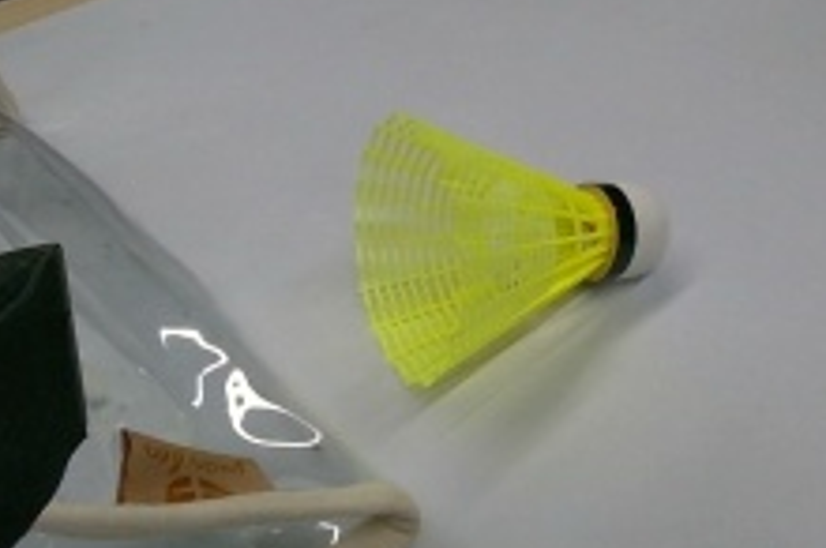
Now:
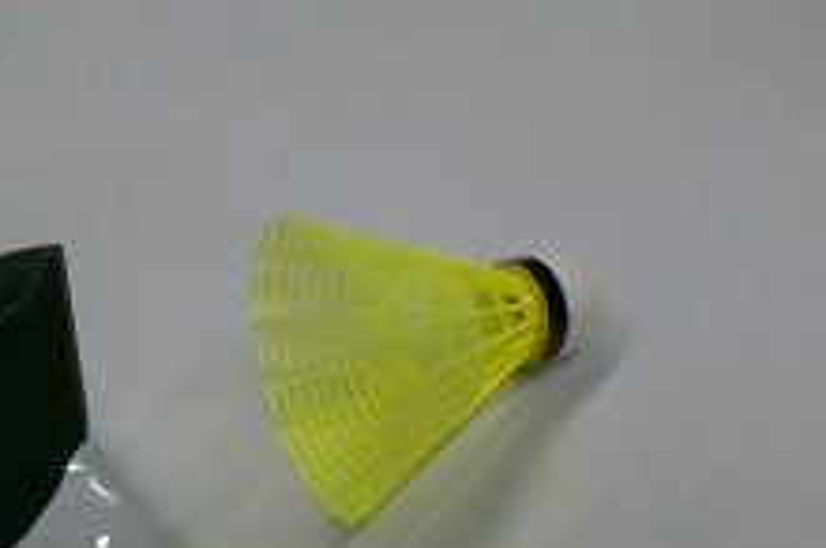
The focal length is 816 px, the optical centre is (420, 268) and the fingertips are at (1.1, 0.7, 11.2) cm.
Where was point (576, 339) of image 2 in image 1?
[642, 261]
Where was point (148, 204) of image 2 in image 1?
[273, 139]
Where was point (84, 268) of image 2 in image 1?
[211, 190]
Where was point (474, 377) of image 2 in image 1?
[547, 274]
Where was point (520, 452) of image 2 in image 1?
[583, 353]
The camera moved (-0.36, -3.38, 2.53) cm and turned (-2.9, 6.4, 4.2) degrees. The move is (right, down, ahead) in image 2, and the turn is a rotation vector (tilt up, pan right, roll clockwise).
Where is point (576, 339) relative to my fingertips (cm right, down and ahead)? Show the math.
Match in image 1: (642, 261)
Lens distortion: small
With the camera's turn undone = (642, 261) rotated by (2.9, -6.4, -4.2) degrees = (544, 208)
Disparity in y = 208 − 339 = -131 px
Pixels from centre = 208 − 268 = -60 px
Depth = (focal length × move down − pixels from centre × move ahead) / disparity = (816 × (-3.38) − (-60) × 2.53) / (-131) = (-2758.08 − (-151.8)) / (-131) = -2606.28 / (-131) = 19.9 cm
Right of the camera = (x − centre x) × depth / focal length = (576 − 420) × 19.9 / 816 = 3.8 cm
Down from the camera = (y − centre y) × depth / focal length = (339 − 268) × 19.9 / 816 = 1.7 cm
Offset = (right, down, depth) − fingertips = (3.8, 1.7, 19.9) − (1.1, 0.7, 11.2) = (2.7, 1.0, 8.7) cm
Is that point where the fingertips would close? no
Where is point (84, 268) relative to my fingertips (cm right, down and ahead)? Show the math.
Match in image 1: (211, 190)
Lens distortion: small
With the camera's turn undone = (211, 190) rotated by (2.9, -6.4, -4.2) degrees = (102, 164)
Disparity in y = 164 − 268 = -104 px
Pixels from centre = 164 − 268 = -104 px
Depth = (focal length × move down − pixels from centre × move ahead) / disparity = (816 × (-3.38) − (-104) × 2.53) / (-104) = (-2758.08 − (-263.12)) / (-104) = -2494.96 / (-104) = 24.0 cm
Right of the camera = (x − centre x) × depth / focal length = (84 − 420) × 24.0 / 816 = -9.9 cm
Down from the camera = (y − centre y) × depth / focal length = (268 − 268) × 24.0 / 816 = 0.0 cm
Offset = (right, down, depth) − fingertips = (-9.9, 0.0, 24.0) − (1.1, 0.7, 11.2) = (-11.0, -0.7, 12.8) cm
Is that point where the fingertips would close? no
